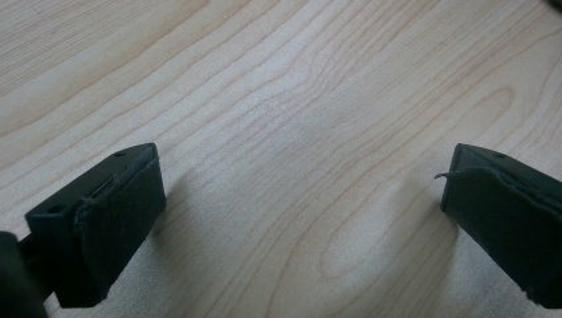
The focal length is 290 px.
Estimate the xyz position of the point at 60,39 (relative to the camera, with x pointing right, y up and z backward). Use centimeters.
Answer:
(-9.7, 5.3, -12.5)

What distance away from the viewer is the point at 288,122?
0.107 m

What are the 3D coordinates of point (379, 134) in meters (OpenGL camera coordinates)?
(0.036, 0.009, -0.106)

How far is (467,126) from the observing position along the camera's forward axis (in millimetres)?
108

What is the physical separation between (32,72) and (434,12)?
0.176 m

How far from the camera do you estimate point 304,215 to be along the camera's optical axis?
0.310 ft

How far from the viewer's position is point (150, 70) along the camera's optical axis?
0.117m

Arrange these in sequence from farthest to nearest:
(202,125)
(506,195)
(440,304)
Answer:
(202,125), (440,304), (506,195)

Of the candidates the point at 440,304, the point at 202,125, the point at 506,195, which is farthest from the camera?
the point at 202,125

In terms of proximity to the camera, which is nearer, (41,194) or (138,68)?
(41,194)

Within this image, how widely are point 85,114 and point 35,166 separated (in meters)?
0.024

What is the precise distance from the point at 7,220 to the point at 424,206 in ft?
0.448

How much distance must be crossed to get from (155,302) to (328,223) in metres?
0.056

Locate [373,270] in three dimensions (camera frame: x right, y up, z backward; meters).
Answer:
(0.028, -0.034, -0.088)

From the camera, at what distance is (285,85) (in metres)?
0.114

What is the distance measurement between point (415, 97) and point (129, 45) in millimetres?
121

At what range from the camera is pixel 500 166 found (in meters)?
0.067

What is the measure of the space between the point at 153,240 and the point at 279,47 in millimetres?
88

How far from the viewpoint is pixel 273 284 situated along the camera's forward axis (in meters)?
0.087

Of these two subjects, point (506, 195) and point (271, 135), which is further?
point (271, 135)

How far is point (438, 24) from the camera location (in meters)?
0.128

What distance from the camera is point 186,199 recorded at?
9.6 cm

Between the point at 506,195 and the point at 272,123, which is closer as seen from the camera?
the point at 506,195
